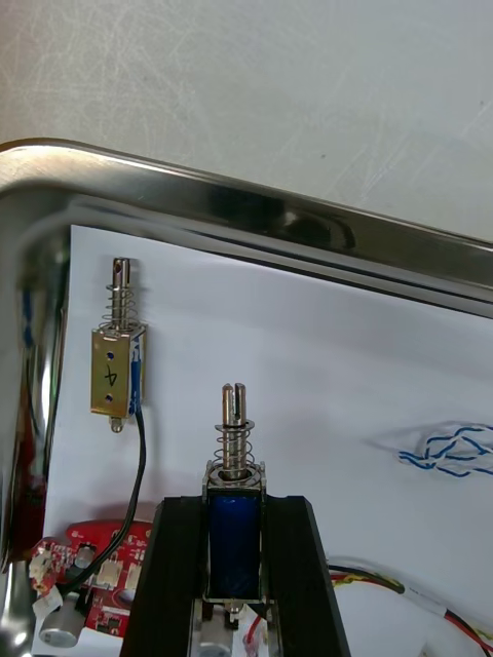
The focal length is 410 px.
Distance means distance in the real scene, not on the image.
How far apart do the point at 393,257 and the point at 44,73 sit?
0.376 ft

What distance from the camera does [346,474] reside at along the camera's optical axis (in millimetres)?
160

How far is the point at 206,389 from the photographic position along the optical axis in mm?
148

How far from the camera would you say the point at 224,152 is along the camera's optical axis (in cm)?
12.5

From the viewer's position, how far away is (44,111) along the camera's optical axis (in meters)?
0.122

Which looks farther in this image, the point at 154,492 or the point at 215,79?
the point at 154,492

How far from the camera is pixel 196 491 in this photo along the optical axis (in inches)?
6.41

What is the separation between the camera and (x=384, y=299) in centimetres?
13.8

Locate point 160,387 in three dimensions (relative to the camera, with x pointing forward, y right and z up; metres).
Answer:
(0.148, -0.028, -0.025)

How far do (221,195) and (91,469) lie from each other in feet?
0.398

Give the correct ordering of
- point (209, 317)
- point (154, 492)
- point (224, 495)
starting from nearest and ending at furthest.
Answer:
1. point (224, 495)
2. point (209, 317)
3. point (154, 492)

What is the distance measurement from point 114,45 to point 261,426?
0.134m

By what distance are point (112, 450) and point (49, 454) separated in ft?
0.082

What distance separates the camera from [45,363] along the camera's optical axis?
0.143 m

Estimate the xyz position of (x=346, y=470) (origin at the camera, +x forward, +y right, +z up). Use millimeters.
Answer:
(160, 44, -61)

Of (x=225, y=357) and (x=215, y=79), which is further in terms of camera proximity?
(x=225, y=357)

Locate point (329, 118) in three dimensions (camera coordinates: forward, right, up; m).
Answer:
(0.123, 0.028, 0.061)

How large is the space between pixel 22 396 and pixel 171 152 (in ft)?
0.324

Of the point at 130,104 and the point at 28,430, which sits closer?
the point at 130,104

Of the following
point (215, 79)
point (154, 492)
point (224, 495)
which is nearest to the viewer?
point (224, 495)

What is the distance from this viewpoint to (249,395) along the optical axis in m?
0.149

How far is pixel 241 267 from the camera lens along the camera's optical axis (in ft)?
0.441

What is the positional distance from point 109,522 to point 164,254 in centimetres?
10.2
